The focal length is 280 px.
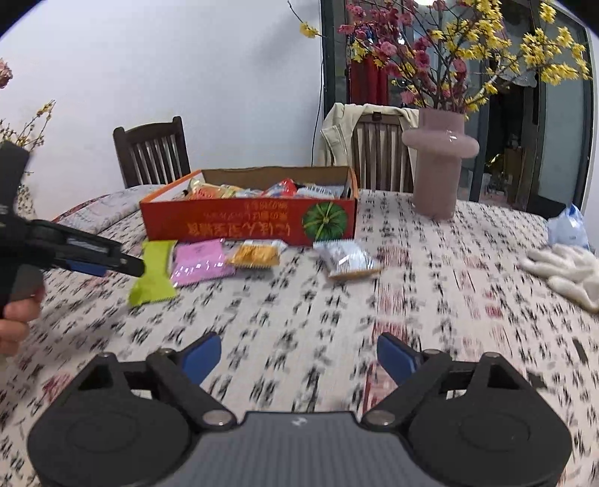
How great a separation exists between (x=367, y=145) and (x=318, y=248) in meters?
0.995

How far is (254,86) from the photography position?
58.92 inches

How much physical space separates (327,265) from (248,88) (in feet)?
5.619

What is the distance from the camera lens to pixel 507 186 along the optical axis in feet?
8.882

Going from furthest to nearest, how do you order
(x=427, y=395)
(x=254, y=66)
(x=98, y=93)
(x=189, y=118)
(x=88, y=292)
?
(x=254, y=66)
(x=189, y=118)
(x=98, y=93)
(x=88, y=292)
(x=427, y=395)

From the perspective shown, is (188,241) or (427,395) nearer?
(427,395)

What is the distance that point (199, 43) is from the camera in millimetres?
1032

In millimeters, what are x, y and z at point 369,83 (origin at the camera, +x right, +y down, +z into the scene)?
(326, -883, 1073)

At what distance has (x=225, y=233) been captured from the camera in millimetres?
365

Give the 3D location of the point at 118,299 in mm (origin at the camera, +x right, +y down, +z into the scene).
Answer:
(-208, 33, 268)

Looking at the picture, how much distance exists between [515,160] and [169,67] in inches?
145.41

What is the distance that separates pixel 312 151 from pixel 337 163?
679mm

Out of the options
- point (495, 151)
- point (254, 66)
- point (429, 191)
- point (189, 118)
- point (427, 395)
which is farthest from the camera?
point (495, 151)

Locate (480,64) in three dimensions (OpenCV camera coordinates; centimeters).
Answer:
(124.5, -142.4, 121.2)

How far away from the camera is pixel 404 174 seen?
1158 millimetres

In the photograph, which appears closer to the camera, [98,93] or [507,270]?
[507,270]

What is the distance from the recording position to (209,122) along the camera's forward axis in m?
1.326

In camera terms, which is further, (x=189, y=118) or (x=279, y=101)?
(x=279, y=101)

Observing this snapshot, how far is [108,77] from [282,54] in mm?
1191

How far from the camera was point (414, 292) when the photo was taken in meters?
0.271

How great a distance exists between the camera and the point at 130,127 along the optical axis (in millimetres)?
816

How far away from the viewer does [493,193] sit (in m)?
2.862

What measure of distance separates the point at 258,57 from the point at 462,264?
1.803m
